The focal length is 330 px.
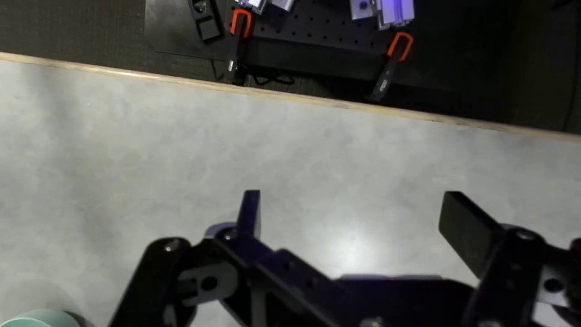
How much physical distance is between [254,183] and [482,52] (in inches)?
16.70

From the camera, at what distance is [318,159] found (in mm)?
553

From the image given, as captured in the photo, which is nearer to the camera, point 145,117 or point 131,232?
point 145,117

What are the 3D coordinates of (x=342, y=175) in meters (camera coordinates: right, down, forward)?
(0.086, 0.018, 0.556)

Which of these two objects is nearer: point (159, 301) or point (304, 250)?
point (159, 301)

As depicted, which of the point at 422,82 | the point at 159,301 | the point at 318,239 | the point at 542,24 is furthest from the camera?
the point at 542,24

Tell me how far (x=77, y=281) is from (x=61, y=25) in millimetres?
1219

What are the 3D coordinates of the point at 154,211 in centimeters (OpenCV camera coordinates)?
(-24.0, 8.2, 58.2)

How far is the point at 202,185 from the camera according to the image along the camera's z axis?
57.0cm

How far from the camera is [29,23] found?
4.501 ft

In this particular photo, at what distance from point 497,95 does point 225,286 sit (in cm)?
133.4

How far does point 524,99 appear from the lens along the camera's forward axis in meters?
1.193

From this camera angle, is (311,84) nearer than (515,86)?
Yes

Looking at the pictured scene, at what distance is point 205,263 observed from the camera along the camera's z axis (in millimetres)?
110

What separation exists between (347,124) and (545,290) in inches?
17.40

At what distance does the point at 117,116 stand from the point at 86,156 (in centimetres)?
9.1

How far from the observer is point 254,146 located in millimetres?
553

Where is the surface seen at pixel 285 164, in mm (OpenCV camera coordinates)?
(-9, -1, 557)

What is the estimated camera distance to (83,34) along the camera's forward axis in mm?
1369

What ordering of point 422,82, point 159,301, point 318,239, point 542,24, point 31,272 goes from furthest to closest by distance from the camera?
point 542,24, point 31,272, point 318,239, point 422,82, point 159,301

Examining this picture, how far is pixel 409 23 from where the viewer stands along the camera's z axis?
519 millimetres

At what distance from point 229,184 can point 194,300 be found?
18.11 inches
